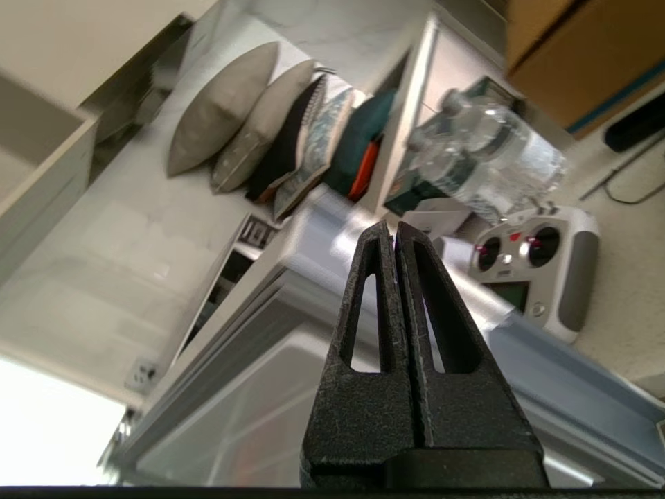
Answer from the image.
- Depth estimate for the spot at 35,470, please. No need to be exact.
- Along the camera's viewing axis, the spot at 35,470 is 59 centimeters out.
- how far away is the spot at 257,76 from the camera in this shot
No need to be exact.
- The distance between the lens and the spot at 257,76 is 154 centimeters.
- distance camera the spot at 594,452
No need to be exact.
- Along the camera's viewing axis, the spot at 594,452 is 33 centimeters out.
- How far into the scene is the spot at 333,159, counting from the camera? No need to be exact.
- The depth at the spot at 333,159 is 155 centimeters.
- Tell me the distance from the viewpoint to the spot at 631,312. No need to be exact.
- The range from the camera to the spot at 631,312 is 41 centimeters.
